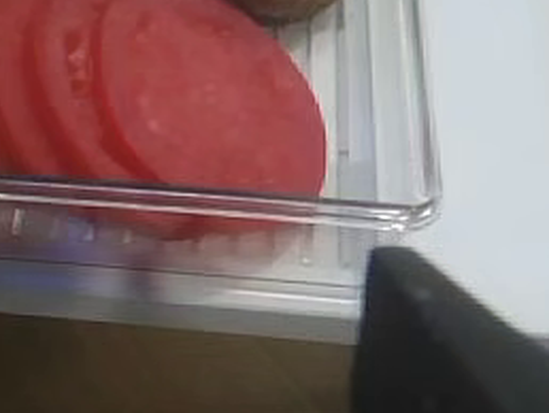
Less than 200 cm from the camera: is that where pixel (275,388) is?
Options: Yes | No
Yes
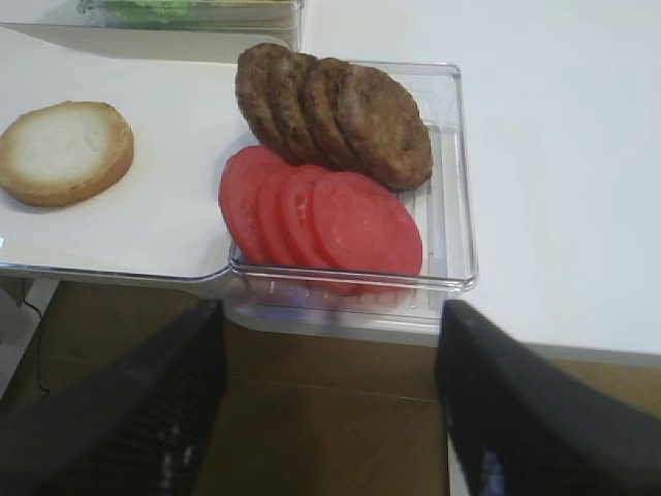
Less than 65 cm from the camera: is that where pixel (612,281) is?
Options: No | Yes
Yes
